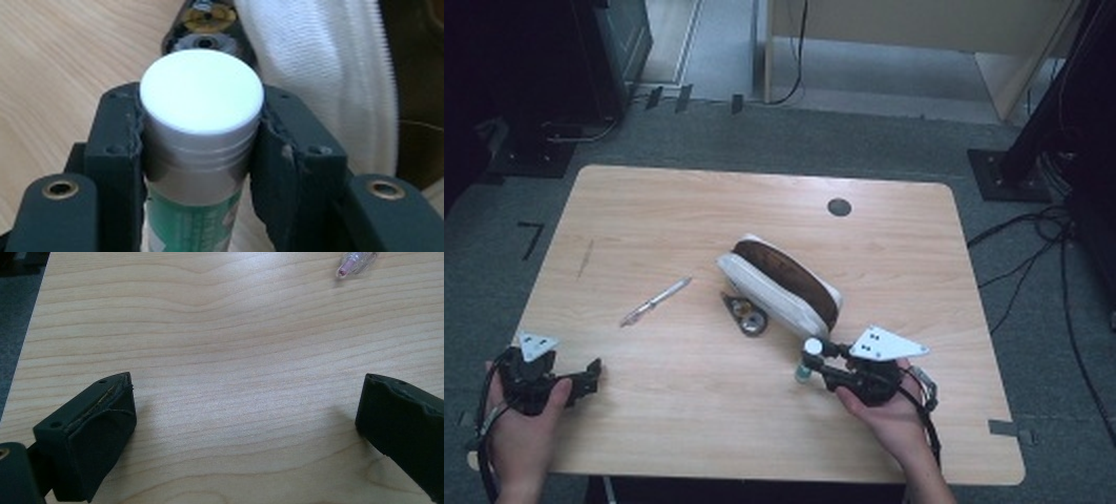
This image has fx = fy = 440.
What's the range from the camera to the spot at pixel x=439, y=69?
156mm
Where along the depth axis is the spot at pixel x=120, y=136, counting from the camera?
76mm
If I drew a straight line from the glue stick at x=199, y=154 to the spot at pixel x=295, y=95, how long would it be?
24mm
